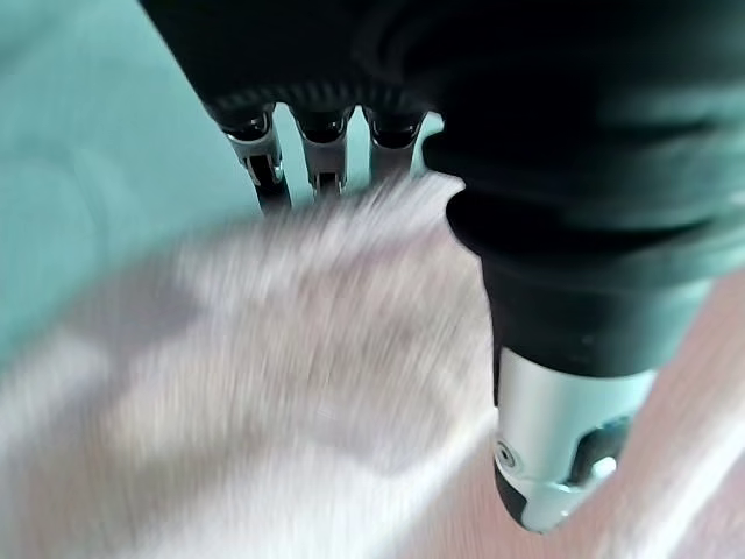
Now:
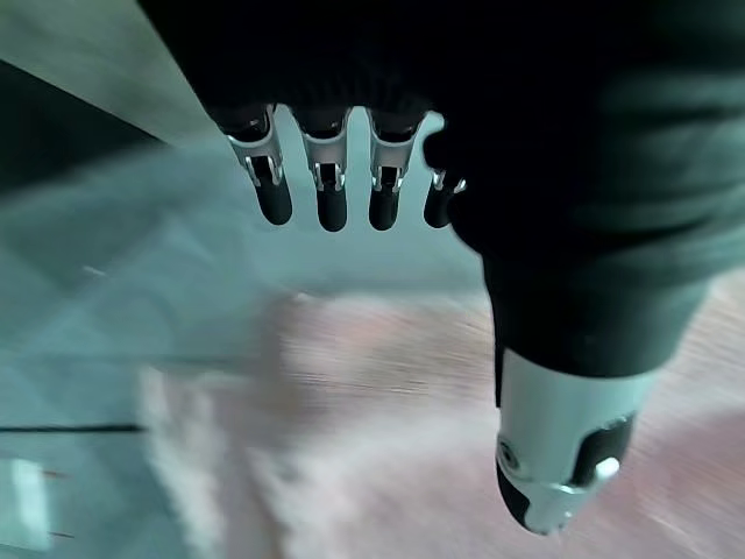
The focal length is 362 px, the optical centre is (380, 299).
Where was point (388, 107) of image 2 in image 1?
on the gripper
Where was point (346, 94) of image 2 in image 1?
on the gripper
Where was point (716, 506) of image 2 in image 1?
hidden
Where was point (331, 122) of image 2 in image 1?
on the gripper
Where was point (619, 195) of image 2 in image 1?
on the gripper
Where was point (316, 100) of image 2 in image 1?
on the gripper
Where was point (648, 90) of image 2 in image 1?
on the gripper
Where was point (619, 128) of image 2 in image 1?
on the gripper
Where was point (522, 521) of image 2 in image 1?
on the gripper
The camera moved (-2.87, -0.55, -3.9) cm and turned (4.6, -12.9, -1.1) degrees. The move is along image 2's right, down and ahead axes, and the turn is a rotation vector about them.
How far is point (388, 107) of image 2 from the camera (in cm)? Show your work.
In image 1: it moves with the camera, so can't triangulate
Estimated depth ≈ 7.5 cm
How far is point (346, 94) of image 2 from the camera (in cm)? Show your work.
In image 1: it moves with the camera, so can't triangulate
Estimated depth ≈ 7.3 cm
